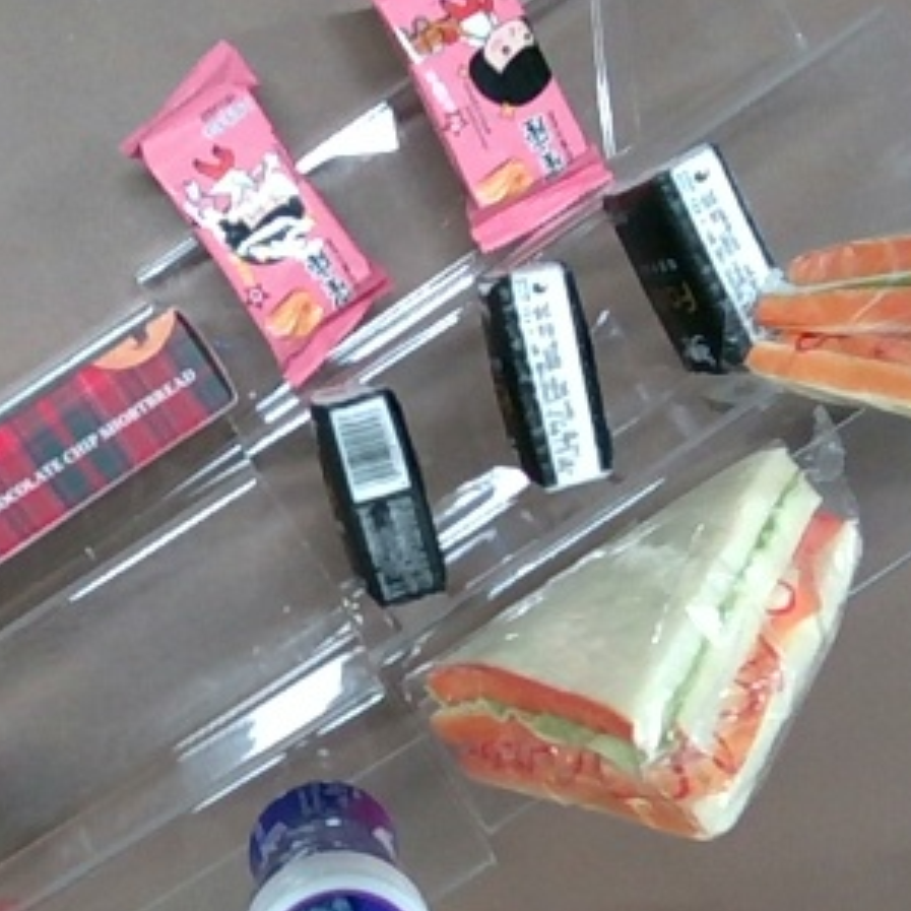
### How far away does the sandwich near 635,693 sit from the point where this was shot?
About 11.7 inches from the camera.

